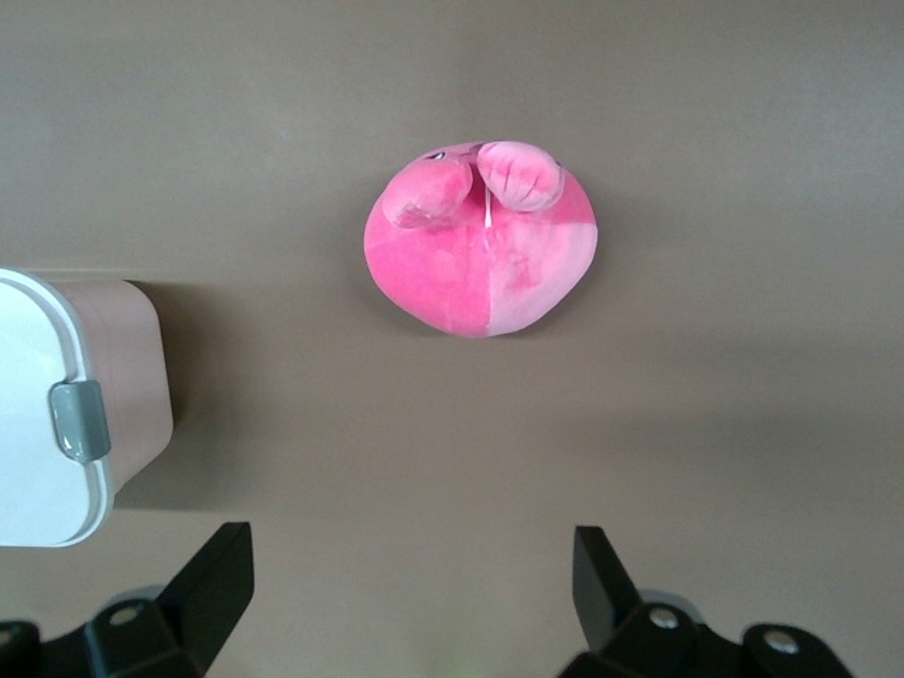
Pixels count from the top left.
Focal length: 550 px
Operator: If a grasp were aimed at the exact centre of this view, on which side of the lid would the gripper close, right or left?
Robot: right
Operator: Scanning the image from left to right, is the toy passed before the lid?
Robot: no
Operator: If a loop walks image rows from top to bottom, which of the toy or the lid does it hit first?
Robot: the toy
